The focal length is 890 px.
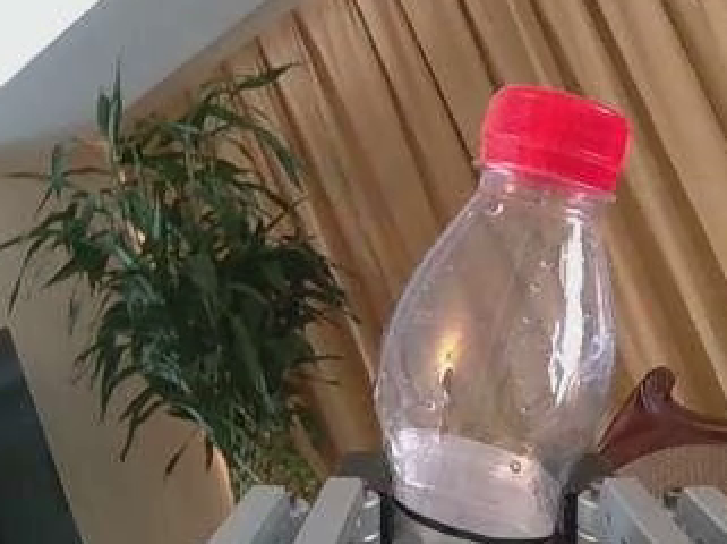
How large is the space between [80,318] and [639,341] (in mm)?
1818

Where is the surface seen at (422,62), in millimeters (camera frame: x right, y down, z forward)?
(183, -640, 2695)

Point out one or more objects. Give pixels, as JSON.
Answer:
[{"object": "bottle", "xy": [506, 323]}]

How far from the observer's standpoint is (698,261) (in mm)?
2292

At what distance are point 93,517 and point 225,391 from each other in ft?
2.733

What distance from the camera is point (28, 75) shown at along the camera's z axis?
255.3 centimetres

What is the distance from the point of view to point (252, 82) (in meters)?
2.389

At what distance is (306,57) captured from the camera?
2934 millimetres

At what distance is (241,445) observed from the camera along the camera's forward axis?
2280 millimetres

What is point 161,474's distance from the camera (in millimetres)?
3051

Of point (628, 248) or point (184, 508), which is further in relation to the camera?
point (184, 508)

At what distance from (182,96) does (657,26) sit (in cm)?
167.2

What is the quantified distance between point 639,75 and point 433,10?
676 millimetres

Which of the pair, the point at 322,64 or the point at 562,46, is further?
the point at 322,64

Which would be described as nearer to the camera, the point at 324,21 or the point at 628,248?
the point at 628,248

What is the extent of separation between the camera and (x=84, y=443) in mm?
2864

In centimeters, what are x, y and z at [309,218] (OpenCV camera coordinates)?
(-17.6, -17.8, 297.3)

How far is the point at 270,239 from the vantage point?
2523 millimetres
